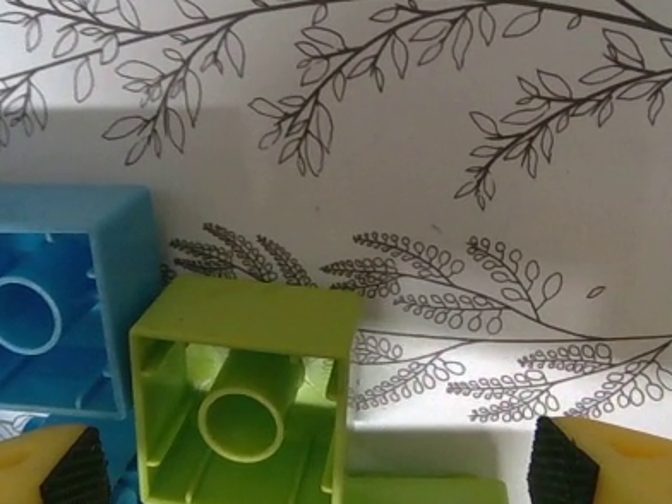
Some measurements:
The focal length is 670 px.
Operator: Does the lime green brick @ (242, 360) show up to the right of the hand in the frame? Return JSON.
Robot: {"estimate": false}
Operator: Along the gripper's pointing axis, does a displacement of 3 centimeters bring the fingertips beyond the plane level with the lime green brick @ (242, 360)? Return JSON.
Robot: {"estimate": true}
